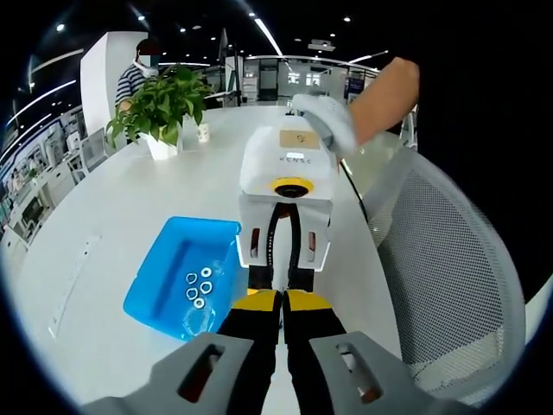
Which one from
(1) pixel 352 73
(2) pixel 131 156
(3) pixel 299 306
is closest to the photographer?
(3) pixel 299 306

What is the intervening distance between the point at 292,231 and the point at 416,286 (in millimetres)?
214

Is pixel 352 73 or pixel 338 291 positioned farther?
pixel 352 73

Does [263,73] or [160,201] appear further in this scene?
[263,73]

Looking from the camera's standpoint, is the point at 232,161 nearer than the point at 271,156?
No

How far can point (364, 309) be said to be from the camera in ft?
0.641

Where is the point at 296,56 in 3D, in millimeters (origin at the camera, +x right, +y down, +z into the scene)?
(522, -4702, 4205)

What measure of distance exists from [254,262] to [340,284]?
142 mm

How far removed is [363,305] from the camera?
7.90 inches

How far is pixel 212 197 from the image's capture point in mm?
380

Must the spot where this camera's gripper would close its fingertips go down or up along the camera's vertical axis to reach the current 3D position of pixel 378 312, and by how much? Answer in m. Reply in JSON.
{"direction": "down", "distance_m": 0.081}

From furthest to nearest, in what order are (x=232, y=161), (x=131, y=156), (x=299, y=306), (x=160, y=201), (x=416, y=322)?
(x=131, y=156)
(x=232, y=161)
(x=160, y=201)
(x=416, y=322)
(x=299, y=306)

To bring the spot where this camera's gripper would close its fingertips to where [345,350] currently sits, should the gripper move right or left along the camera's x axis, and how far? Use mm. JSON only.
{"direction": "right", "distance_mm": 21}

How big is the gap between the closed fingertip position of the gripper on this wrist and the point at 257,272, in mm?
44

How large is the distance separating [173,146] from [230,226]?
513 mm

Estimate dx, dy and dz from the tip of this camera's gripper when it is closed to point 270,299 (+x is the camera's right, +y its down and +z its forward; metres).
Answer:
(-0.009, -0.004, -0.016)

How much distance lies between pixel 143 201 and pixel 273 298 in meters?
0.434

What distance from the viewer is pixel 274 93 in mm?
5128

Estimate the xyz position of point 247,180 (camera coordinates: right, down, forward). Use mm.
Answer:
(-22, -19, 122)

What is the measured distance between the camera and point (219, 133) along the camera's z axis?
2.548ft

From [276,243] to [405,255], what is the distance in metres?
0.217

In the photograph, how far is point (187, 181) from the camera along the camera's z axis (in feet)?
1.425

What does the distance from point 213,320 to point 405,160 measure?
1.268 feet

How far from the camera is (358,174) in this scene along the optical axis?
2.118 meters

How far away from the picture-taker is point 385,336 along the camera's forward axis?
0.526ft

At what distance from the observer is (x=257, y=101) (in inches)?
208.61

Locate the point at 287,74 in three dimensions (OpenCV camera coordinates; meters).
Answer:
(0.233, -4.234, 4.674)
